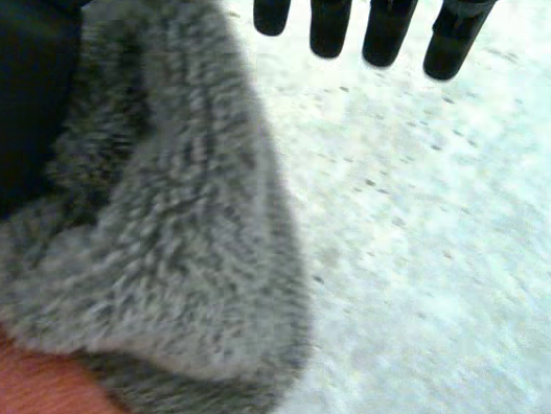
| the surface at (367, 233) observed depth | 54 cm. |
| 3D distance between the surface at (541, 166) and the surface at (474, 102) | 13 cm. |
| estimated depth of the surface at (504, 396) | 53 cm. |
